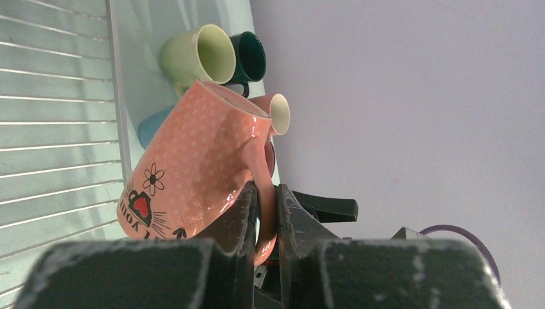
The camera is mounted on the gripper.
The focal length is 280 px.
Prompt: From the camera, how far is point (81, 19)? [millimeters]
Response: Maybe 337 mm.

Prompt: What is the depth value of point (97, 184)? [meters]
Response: About 0.351 m from the camera.

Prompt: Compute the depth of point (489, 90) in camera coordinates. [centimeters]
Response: About 52.0 cm from the camera.

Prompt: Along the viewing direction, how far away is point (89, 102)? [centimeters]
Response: Roughly 34.5 cm.

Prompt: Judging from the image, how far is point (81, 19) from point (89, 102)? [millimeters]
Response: roughly 101 mm

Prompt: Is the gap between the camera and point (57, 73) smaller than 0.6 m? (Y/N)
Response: Y

